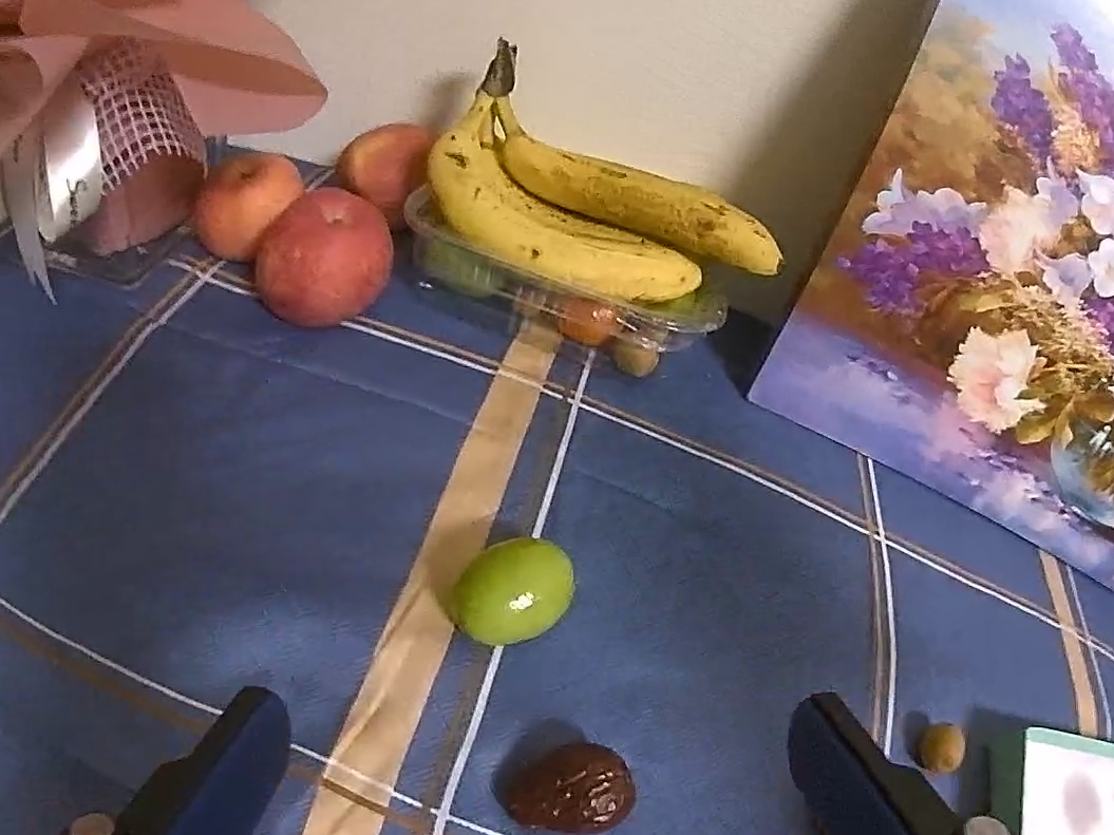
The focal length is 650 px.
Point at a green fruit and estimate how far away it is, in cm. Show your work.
Position in the image: (514, 591)
Opposite edges: (450, 612), (573, 571)
Size in pixels = sqrt((573 - 450)^2 + (612 - 571)^2) = 130 px
True size ≈ 5.1 cm
Distance = focal length * true size / size in pixels = 650 * 5.1 / 130 = 25.5 cm
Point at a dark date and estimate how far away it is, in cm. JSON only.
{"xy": [570, 788], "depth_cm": 21.1}
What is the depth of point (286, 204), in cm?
31.3
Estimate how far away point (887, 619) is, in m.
0.318
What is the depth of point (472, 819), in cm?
21.7
